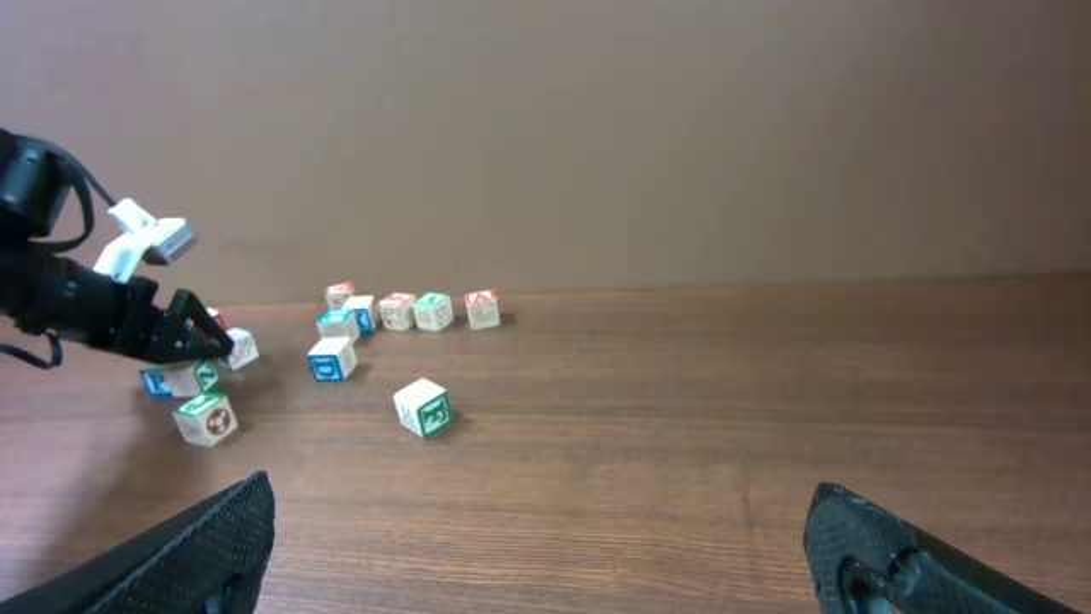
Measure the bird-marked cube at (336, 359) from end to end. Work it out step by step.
Actual span ≈ 4.0 cm
Endpoints: (309, 359), (355, 359)
Apparent span = 355 − 309 = 46 px
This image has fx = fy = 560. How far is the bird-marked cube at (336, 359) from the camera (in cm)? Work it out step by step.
Distance = focal length × actual span / apparent span = 560 × 4.0 / 46 = 48.7 cm
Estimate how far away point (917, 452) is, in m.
0.36
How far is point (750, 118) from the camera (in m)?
0.55
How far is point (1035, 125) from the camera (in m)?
0.52
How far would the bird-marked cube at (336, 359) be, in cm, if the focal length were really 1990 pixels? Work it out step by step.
Distance = focal length × actual span / apparent span = 1990 × 4.0 / 46 = 173.0 cm
